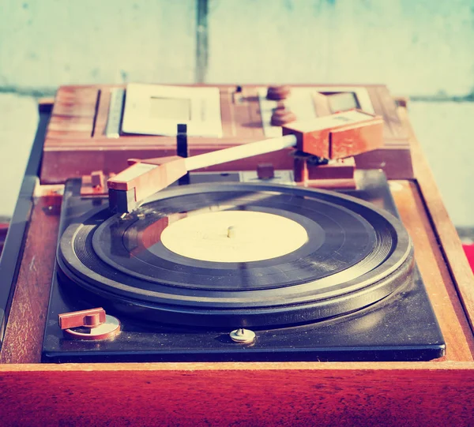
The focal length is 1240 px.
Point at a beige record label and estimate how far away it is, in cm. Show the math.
Pixel: (234, 236)
Edge pixels: (161, 237), (306, 234)
Size in pixels = √((306 - 161)² + (237 - 234)²) = 145 px
Actual size ≈ 8.9 cm
Distance from the camera = focal length × actual size / size in pixels = 1240 × 8.9 / 145 = 76.1 cm
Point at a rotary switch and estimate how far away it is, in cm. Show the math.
Pixel: (89, 324)
Edge pixels: (58, 321), (119, 326)
Size in pixels = √((119 - 58)² + (326 - 321)²) = 61 px
Actual size ≈ 3.3 cm
Distance from the camera = focal length × actual size / size in pixels = 1240 × 3.3 / 61 = 67.1 cm
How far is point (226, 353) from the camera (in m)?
0.650
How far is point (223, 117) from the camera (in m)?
0.923
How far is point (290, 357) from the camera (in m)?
0.651
